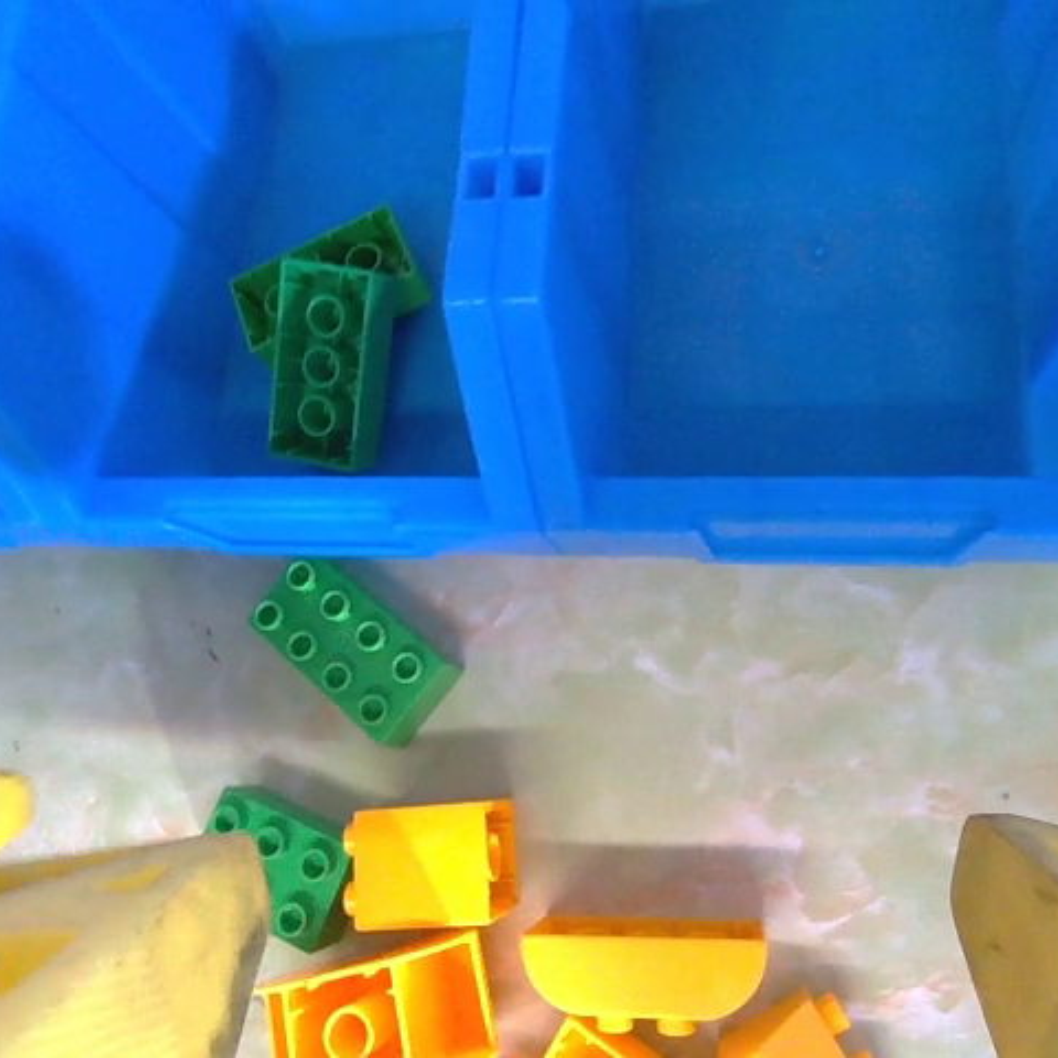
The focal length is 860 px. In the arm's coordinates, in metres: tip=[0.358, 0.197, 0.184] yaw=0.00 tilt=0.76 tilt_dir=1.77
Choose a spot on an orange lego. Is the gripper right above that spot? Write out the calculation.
Orange lego: pixel (437, 865)
Going straight down, the gripper lands at: (718, 822)
Offset right in the image ~ -0.075 m
Offset up in the image ~ -0.009 m
Image right, in the arm's axes = (cos(yaw), sin(yaw)) = (cos(0.00), sin(0.00)) = (1.000, 0.000)
Image up, in the arm's axes = (-sin(yaw), cos(yaw)) = (0.000, 1.000)
Move = offset right * image right + offset up * image up = -0.075 * (1.000, 0.000) + (-0.009) * (0.000, 1.000) = (-0.075, -0.009) m
Goal = tip + move = (0.358, 0.197) + (-0.075, -0.009) = (0.283, 0.188) m
Distance to move = sqrt((-0.075)**2 + (-0.009)**2) = 0.076 m
Lined up (within 0.02 m)? 0.076 >= 0.02, so no
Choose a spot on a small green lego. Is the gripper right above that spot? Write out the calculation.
Small green lego: pixel (333, 320)
Going straight down, the gripper lands at: (718, 822)
Offset right in the image ~ -0.113 m
Offset up in the image ~ 0.159 m
Image right, in the arm's axes = (cos(yaw), sin(yaw)) = (cos(0.00), sin(0.00)) = (1.000, 0.000)
Image up, in the arm's axes = (-sin(yaw), cos(yaw)) = (0.000, 1.000)
Move = offset right * image right + offset up * image up = -0.113 * (1.000, 0.000) + 0.159 * (0.000, 1.000) = (-0.113, 0.159) m
Goal = tip + move = (0.358, 0.197) + (-0.113, 0.159) = (0.245, 0.356) m
Distance to move = sqrt((-0.113)**2 + 0.159**2) = 0.195 m
Lined up (within 0.02 m)? 0.195 >= 0.02, so no
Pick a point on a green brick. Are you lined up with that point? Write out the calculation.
Green brick: pixel (300, 843)
Going straight down, the gripper lands at: (718, 822)
Offset right in the image ~ -0.122 m
Offset up in the image ~ -0.003 m
Image right, in the arm's axes = (cos(yaw), sin(yaw)) = (cos(0.00), sin(0.00)) = (1.000, 0.000)
Image up, in the arm's axes = (-sin(yaw), cos(yaw)) = (0.000, 1.000)
Move = offset right * image right + offset up * image up = -0.122 * (1.000, 0.000) + (-0.003) * (0.000, 1.000) = (-0.122, -0.003) m
Goal = tip + move = (0.358, 0.197) + (-0.122, -0.003) = (0.236, 0.194) m
Distance to move = sqrt((-0.122)**2 + (-0.003)**2) = 0.122 m
Lined up (within 0.02 m)? 0.122 >= 0.02, so no
